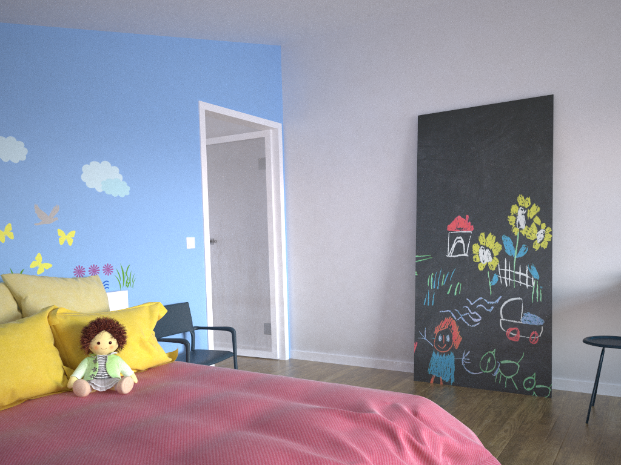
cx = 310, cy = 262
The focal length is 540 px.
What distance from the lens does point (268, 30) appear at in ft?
13.2

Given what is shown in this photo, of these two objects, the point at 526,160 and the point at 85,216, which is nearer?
the point at 85,216

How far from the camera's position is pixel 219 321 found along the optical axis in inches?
204

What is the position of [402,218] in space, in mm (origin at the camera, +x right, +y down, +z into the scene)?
(730, -343, 4264)

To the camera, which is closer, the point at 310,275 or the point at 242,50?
the point at 242,50

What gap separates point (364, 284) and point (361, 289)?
0.05 m

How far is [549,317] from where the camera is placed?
11.6ft

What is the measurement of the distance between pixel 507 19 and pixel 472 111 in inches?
26.0

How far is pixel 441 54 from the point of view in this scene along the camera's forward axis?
4.03 metres

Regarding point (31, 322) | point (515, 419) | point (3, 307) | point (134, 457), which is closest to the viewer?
point (134, 457)

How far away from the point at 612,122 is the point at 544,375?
5.58 ft

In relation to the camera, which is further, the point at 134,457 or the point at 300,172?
the point at 300,172

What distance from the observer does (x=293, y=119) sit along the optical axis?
15.7ft

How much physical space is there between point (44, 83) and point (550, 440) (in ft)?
10.9

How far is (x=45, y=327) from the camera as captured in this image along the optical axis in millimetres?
2308

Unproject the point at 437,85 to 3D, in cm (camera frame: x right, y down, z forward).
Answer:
(96, -134, 405)

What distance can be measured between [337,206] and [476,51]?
5.22 feet

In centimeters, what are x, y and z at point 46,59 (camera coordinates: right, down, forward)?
(-145, -112, 296)

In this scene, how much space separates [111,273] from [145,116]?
1.07m

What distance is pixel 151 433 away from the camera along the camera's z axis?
5.72ft

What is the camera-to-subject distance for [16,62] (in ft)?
9.25

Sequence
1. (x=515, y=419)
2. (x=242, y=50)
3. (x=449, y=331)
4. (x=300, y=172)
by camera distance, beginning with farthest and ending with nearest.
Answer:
(x=300, y=172) > (x=242, y=50) > (x=449, y=331) > (x=515, y=419)

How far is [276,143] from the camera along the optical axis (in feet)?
15.7
